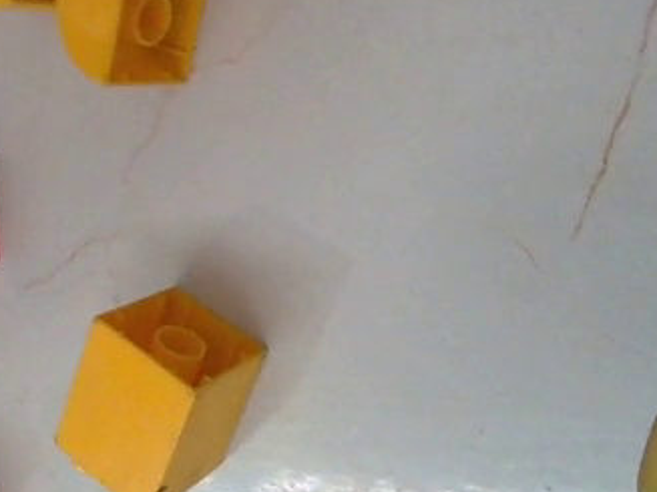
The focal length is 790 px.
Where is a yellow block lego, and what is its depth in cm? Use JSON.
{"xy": [161, 398], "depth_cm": 17.4}
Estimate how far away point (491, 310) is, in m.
0.165
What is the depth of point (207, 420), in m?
0.183
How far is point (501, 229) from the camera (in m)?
0.163
